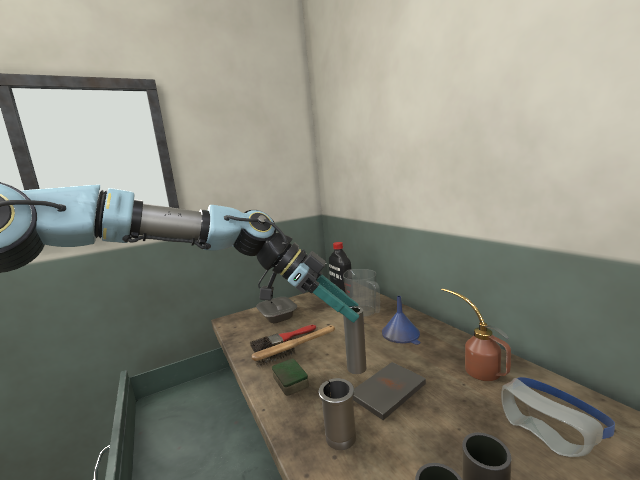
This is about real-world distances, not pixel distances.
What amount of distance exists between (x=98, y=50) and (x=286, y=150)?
0.788 m

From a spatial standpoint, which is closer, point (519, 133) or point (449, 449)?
point (449, 449)

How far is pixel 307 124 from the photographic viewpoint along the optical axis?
1565 mm

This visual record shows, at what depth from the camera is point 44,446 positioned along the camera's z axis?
124.0cm

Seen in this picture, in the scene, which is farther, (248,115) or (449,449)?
(248,115)

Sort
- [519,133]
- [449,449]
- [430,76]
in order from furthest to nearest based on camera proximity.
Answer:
[430,76], [519,133], [449,449]

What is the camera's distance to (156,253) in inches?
52.34

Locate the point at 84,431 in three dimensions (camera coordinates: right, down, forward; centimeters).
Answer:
(-96.5, 78.4, 129.8)

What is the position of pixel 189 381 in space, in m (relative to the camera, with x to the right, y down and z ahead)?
(-0.456, 0.495, 1.108)

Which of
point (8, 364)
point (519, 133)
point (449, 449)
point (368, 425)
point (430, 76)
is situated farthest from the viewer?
point (8, 364)

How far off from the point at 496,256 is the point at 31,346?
1.615 m

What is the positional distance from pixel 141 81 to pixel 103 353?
108.1 cm

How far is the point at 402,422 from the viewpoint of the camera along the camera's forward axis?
2.142 ft

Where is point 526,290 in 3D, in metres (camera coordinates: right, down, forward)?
(0.515, 0.126, 0.791)

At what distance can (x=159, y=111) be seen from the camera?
4.040 ft

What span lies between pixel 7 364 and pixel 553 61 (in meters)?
1.880

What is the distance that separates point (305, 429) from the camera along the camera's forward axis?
65.9 centimetres

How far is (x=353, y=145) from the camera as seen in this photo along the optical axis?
1.317 m

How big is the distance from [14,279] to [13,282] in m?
0.011

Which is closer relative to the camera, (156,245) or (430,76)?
(430,76)

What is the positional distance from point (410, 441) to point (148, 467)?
64.7 cm

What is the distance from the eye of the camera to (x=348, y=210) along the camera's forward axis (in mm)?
1442

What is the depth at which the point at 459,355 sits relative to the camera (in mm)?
856
